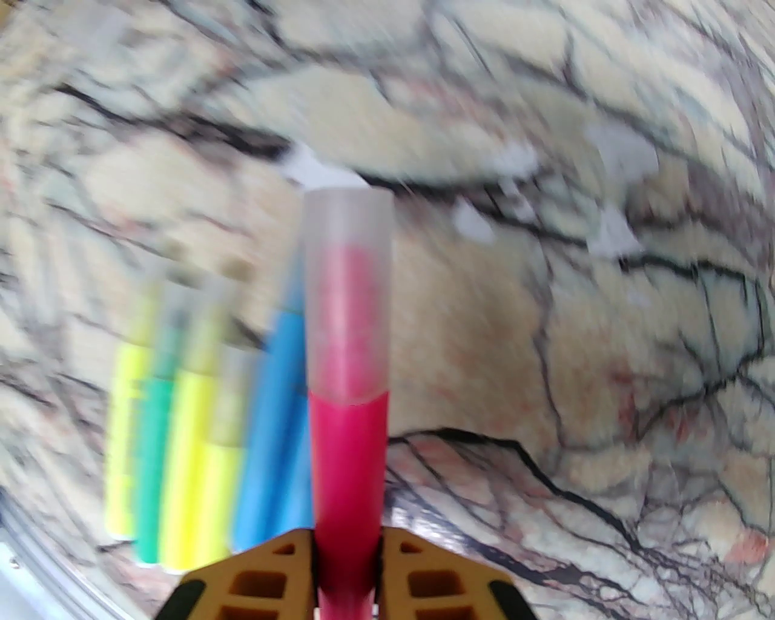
The breadth of the translucent whitish plastic cap at column 348, row 224 is about 14 millimetres.
Judging from the image, the translucent whitish plastic cap at column 348, row 224 is about 35 millimetres long.
The translucent whitish plastic cap at column 348, row 224 has a depth from the camera of 61 millimetres.
